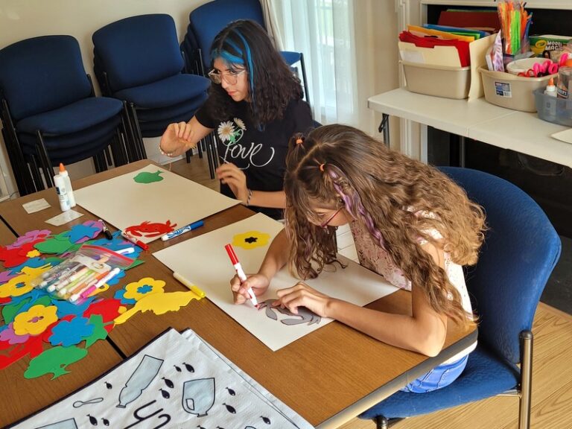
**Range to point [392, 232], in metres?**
The camera is 1.71 m from point [392, 232].

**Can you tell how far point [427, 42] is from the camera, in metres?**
Depth: 2.92 m.

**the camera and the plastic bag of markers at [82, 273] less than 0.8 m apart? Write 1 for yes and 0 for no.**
0

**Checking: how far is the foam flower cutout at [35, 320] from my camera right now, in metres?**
About 1.86 m from the camera.

